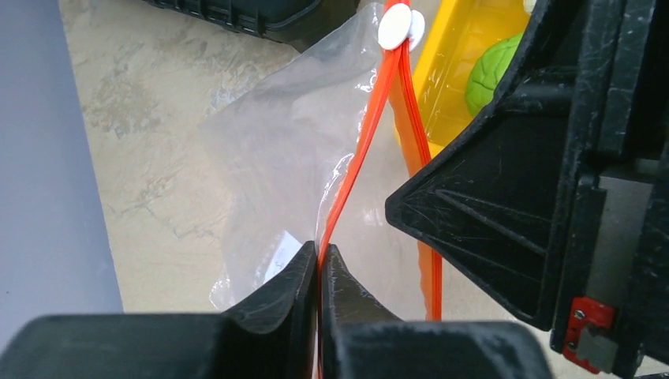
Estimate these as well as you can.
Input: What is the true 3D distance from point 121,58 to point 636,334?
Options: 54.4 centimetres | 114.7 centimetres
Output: 54.4 centimetres
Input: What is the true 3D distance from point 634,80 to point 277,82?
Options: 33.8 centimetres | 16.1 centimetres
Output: 33.8 centimetres
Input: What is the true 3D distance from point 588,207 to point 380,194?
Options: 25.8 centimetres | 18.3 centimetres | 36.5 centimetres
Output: 25.8 centimetres
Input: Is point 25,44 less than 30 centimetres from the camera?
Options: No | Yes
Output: No
